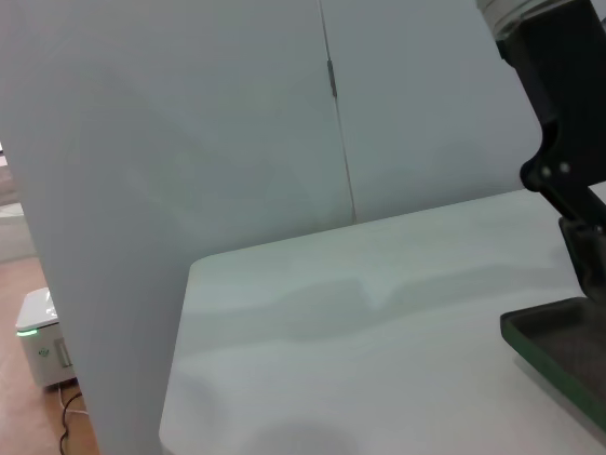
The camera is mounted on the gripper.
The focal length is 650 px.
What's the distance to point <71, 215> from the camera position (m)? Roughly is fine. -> About 0.81 m.
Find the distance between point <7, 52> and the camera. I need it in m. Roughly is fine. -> Looks like 0.74 m.
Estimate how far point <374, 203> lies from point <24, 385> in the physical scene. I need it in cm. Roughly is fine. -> It's about 160 cm.
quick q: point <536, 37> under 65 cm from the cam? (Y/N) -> Y
